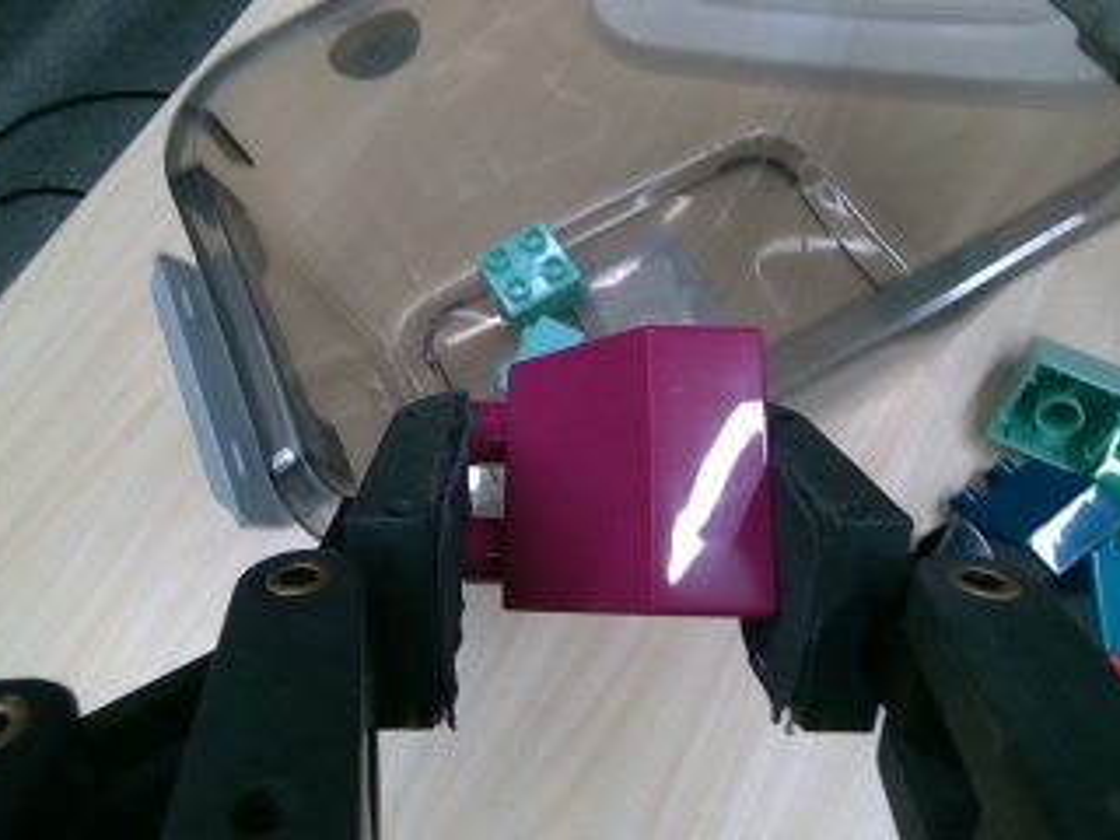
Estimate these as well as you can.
the shiny purple-red plastic sloped block range from camera (centimetres) = 9
the shiny purple-red plastic sloped block measured width (centimetres) = 3
